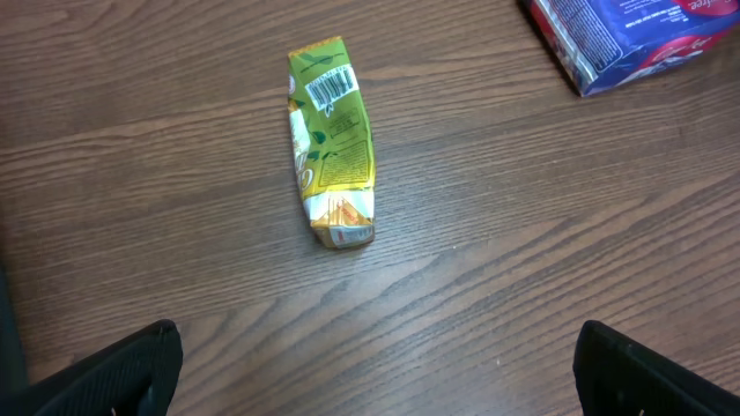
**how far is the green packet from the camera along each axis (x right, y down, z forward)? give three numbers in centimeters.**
(-2.6, -5.5, 24.0)

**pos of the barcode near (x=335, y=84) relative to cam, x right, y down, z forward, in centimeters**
(-2.3, -7.9, 23.9)

